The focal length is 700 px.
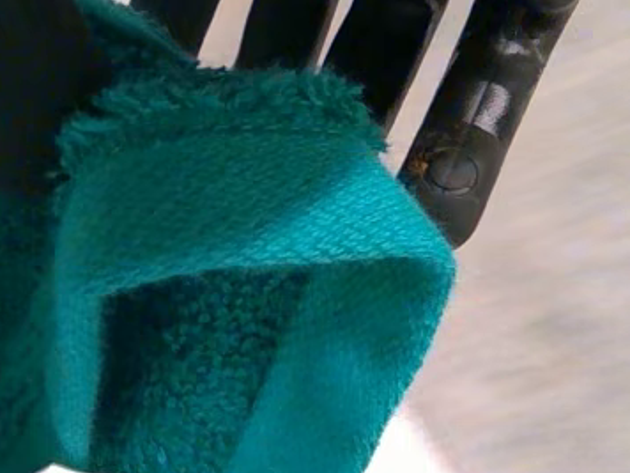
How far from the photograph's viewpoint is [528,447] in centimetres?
61.7

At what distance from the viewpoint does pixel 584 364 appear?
0.592m

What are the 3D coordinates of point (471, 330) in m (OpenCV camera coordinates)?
(0.131, 0.080, 0.618)

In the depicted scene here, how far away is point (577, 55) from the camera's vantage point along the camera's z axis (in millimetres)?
557

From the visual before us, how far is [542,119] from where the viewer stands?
1.879 feet

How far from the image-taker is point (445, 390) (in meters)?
0.633

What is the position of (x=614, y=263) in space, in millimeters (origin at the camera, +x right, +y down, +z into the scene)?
(229, 20, 572)

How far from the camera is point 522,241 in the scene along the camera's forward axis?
1.944 ft

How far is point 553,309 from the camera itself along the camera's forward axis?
59.3cm

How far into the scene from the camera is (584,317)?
586 mm

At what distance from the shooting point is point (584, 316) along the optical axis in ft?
1.923
